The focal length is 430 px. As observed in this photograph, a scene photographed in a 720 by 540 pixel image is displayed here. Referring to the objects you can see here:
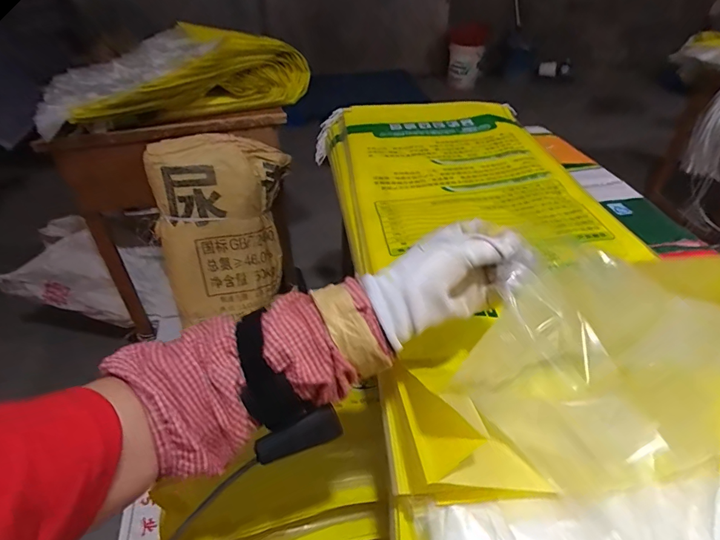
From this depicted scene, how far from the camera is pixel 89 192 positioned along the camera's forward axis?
112.0 cm

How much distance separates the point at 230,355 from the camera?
312 millimetres

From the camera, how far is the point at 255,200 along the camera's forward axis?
1.102 meters

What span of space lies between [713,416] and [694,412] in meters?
0.014

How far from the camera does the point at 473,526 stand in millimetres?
335

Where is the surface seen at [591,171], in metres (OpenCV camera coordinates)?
(0.481, -0.204, 0.886)

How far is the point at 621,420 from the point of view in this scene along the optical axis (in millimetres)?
290

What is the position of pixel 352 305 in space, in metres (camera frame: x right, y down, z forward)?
(-0.006, 0.026, 0.312)

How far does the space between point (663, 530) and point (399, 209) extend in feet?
1.731

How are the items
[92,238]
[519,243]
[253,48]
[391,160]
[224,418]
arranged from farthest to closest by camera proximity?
[92,238] → [253,48] → [391,160] → [519,243] → [224,418]

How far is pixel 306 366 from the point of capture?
1.027ft

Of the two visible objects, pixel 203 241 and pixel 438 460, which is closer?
pixel 438 460

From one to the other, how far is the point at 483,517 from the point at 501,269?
0.198m

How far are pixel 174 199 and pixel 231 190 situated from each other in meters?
0.135

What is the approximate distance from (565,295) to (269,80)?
97.2cm

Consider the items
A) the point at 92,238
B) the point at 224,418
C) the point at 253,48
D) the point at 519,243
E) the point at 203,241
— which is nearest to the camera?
the point at 224,418

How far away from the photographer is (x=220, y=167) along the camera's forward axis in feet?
3.346

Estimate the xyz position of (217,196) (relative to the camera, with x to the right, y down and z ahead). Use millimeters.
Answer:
(-350, -180, 1046)

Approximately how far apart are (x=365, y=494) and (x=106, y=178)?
95.3cm

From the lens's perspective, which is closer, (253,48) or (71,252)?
(253,48)

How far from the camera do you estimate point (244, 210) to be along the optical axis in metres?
1.105

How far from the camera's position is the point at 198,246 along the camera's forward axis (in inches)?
43.69
